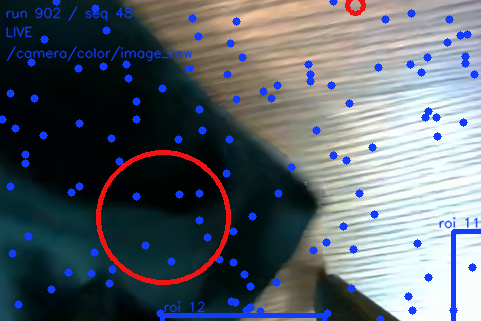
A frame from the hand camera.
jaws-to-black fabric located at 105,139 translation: left: 3.3 centimetres, up: 4.1 centimetres, forward: 1.4 centimetres
